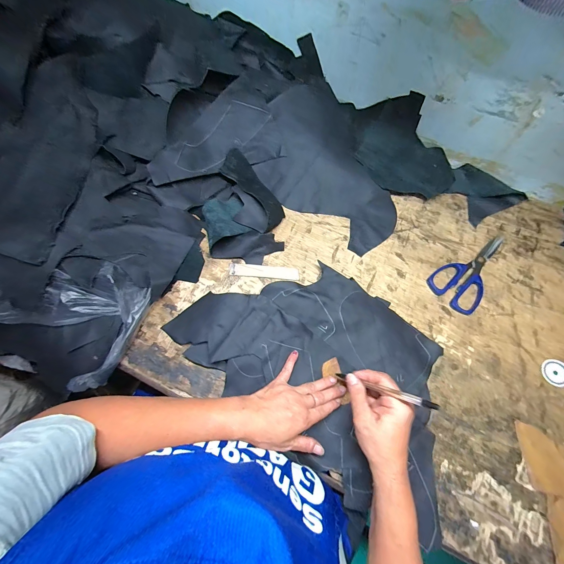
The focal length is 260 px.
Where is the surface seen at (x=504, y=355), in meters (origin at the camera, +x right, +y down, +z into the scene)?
(0.357, 0.118, 0.424)

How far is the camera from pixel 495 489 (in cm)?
36.4

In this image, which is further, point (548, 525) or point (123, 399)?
point (548, 525)

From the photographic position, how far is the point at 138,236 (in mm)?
420

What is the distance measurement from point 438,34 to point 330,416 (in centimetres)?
59.1

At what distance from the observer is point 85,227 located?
15.47 inches

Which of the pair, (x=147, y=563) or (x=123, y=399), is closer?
(x=147, y=563)

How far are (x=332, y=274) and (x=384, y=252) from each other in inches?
4.69

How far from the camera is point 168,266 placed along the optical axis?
440 mm

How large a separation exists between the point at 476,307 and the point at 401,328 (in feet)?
0.462

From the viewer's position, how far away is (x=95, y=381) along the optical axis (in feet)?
1.243

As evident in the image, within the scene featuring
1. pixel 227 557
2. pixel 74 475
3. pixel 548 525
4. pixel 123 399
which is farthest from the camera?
pixel 548 525

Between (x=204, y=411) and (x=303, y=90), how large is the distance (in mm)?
559

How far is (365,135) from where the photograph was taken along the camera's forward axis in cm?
53.0

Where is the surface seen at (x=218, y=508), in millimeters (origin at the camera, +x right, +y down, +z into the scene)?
(-46, 163, 189)

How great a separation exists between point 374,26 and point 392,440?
23.73 inches

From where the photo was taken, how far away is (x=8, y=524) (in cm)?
17.2

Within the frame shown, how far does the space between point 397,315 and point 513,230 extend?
0.297 metres

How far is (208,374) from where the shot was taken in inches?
15.99

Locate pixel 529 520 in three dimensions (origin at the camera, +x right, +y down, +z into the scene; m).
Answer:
(0.329, 0.318, 0.351)

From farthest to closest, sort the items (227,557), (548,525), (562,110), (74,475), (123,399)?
(562,110), (548,525), (123,399), (74,475), (227,557)

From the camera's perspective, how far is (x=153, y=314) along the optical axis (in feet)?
1.414

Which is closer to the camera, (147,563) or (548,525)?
(147,563)
